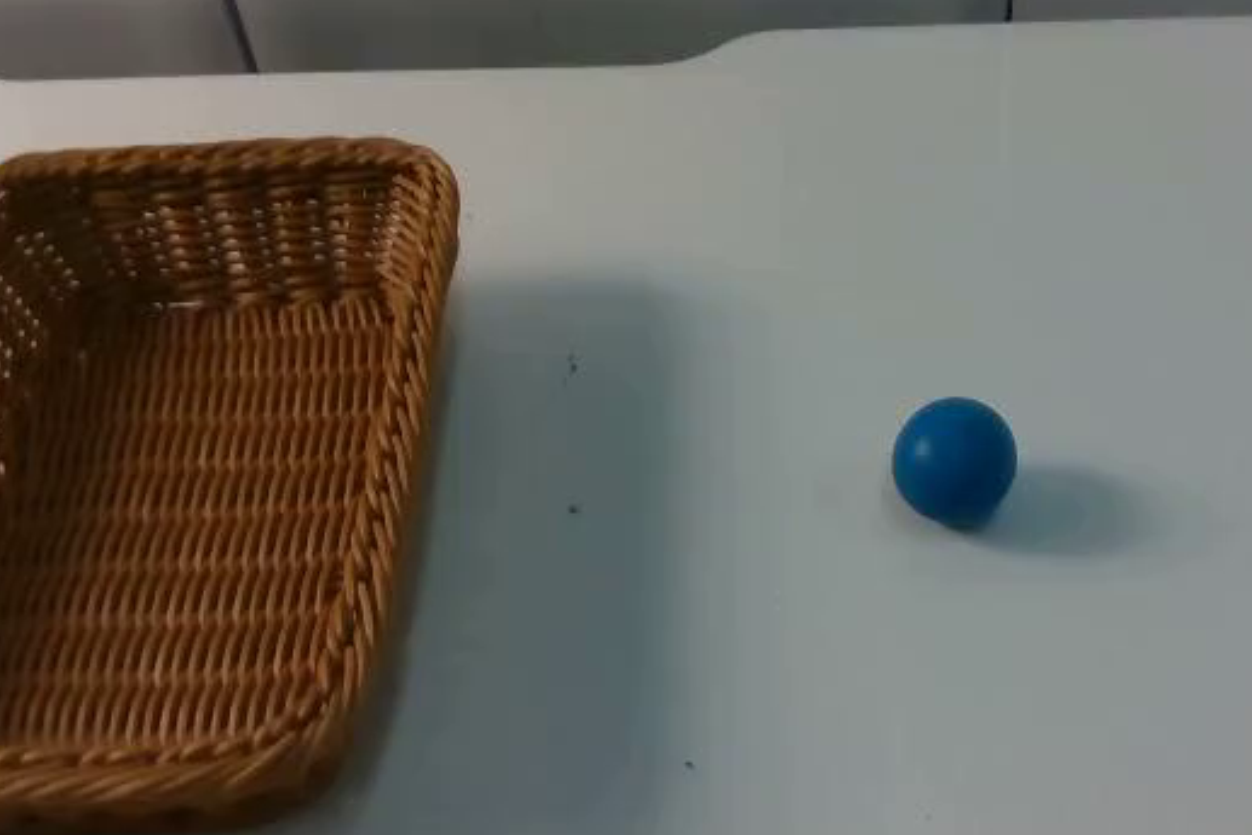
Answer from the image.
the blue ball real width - 4.1 centimeters
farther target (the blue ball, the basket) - The basket
